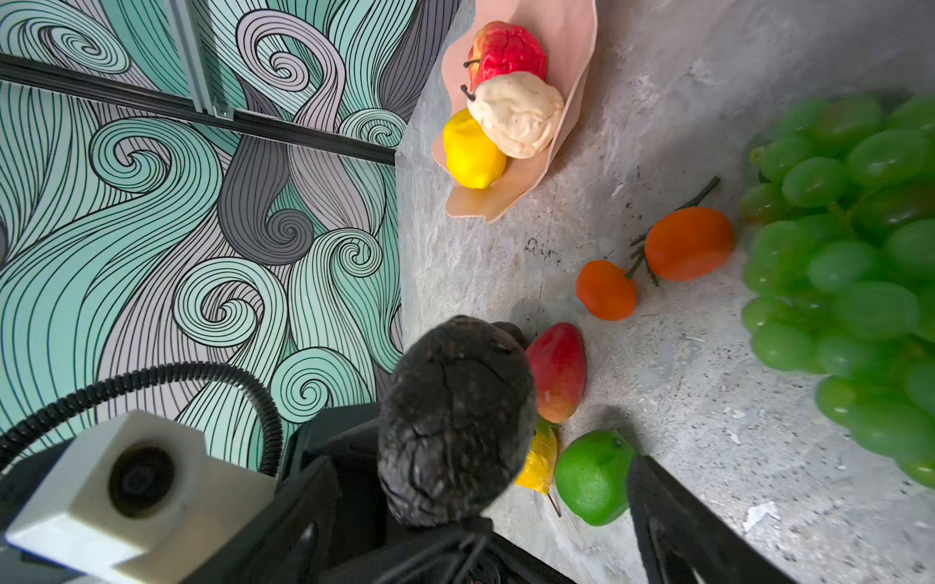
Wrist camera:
**Question:** In a depth image where larger numbers mean farther from the camera, which would have the larger value, the green grapes at (848, 277) or the yellow pear at (538, 463)?
**Answer:** the yellow pear

**Question:** After spinning the image half a turn, is the green grapes at (848, 277) on the left-hand side?
**Answer:** yes

**Question:** If the arm on the image's left takes whichever of the two is further left, which does it take, the yellow pear at (538, 463) or the green grapes at (848, 277)?
**Answer:** the yellow pear

